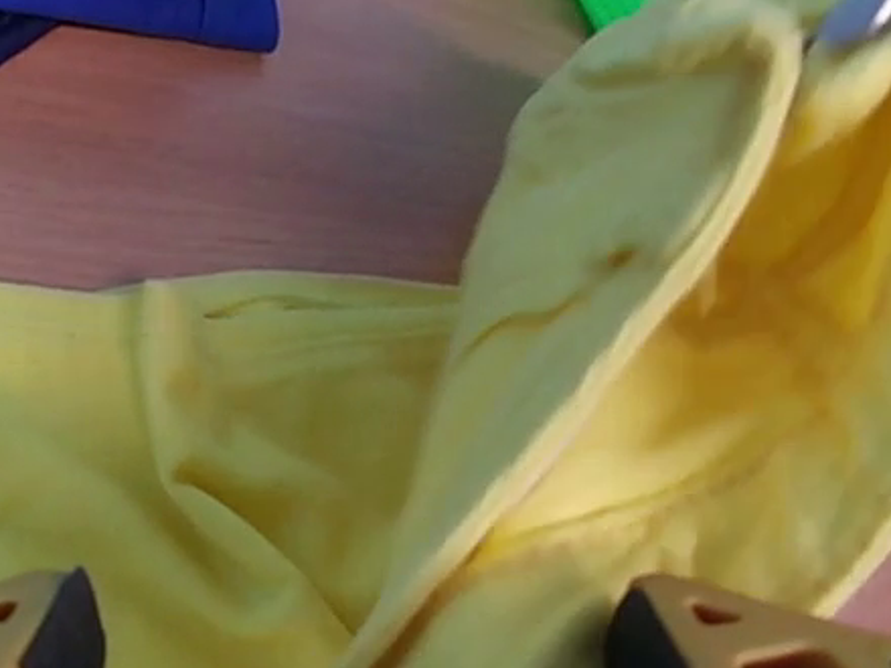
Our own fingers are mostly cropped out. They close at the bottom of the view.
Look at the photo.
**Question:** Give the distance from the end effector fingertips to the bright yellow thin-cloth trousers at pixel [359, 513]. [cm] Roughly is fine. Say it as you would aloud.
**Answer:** Sixteen centimetres

